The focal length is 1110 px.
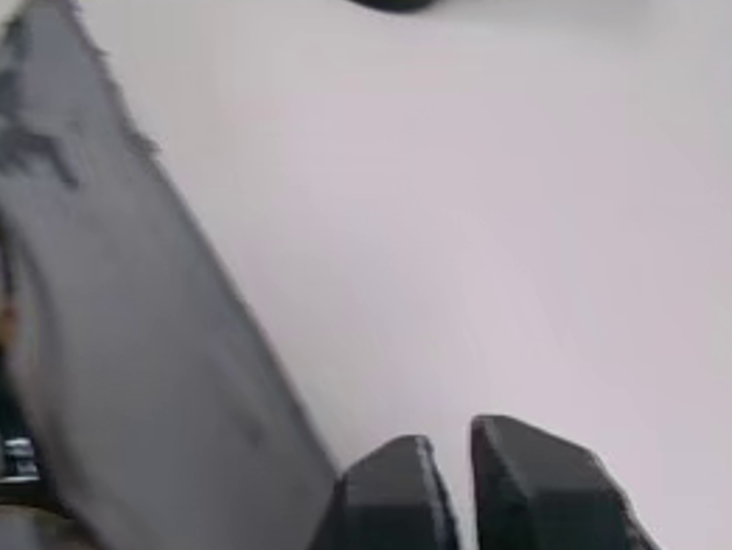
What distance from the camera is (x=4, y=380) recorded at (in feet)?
0.572

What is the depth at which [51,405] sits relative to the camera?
17.4cm

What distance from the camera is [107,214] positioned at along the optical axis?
0.587 feet

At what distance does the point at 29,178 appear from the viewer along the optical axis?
7.16 inches

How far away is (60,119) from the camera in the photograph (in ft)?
0.591

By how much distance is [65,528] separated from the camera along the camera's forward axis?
0.165 metres

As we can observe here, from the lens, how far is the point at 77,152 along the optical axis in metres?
0.180

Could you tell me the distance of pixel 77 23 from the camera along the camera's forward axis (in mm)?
184

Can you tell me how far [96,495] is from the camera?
0.170 meters
